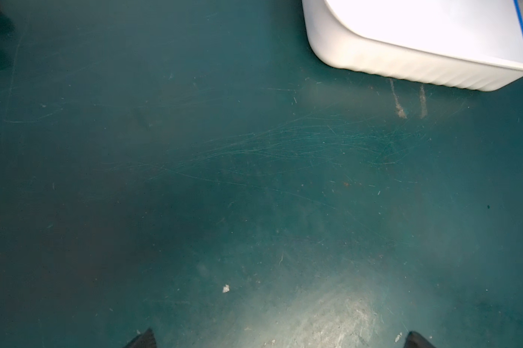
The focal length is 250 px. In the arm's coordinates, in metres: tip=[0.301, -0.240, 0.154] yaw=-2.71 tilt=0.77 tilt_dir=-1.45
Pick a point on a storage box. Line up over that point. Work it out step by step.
Storage box: pixel (409, 64)
Spot straight below the gripper: (233, 293)
Offset right in the picture ~ 0.199 m
Offset up in the picture ~ 0.242 m
Picture right, in the arm's axes = (cos(yaw), sin(yaw)) = (cos(-2.71), sin(-2.71)) = (-0.908, -0.418)
Picture up, in the arm's axes = (-sin(yaw), cos(yaw)) = (0.418, -0.908)
Move = offset right * picture right + offset up * picture up = 0.199 * (-0.908, -0.418) + 0.242 * (0.418, -0.908) = (-0.080, -0.303) m
Goal = tip + move = (0.301, -0.240) + (-0.080, -0.303) = (0.221, -0.543) m
Length of the move = sqrt((-0.080)**2 + (-0.303)**2) = 0.313 m
Already lined up (within 0.02 m)? 0.313 >= 0.02, so no
